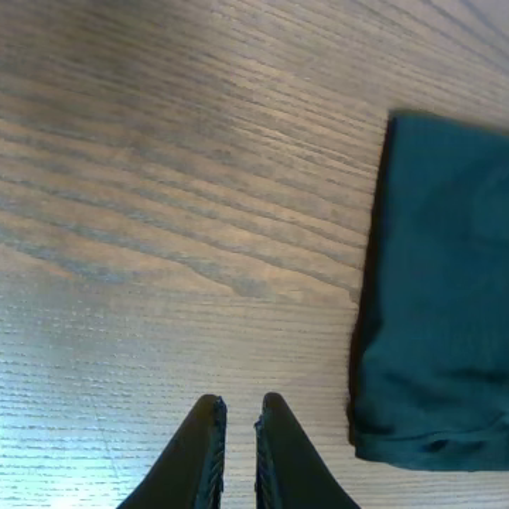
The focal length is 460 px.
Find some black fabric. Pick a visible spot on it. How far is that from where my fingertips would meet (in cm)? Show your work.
Where the fingertips would meet: at (229, 417), depth ≈ 9.5 cm
Black fabric: at (480, 184), depth ≈ 32.8 cm
Ahead = object depth − fingertip depth = 32.8 − 9.5 = 23.3 cm
Right of the fingertips ≈ 17.7 cm
Down from the fingertips ≈ -8.5 cm
Straight-line distance = √(ahead² + right² + down²) = √(23.3² + 17.7² + (-8.5)²) = 30.5 cm
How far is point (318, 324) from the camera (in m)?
0.29
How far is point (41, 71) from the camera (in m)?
0.22
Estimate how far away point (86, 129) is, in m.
0.23
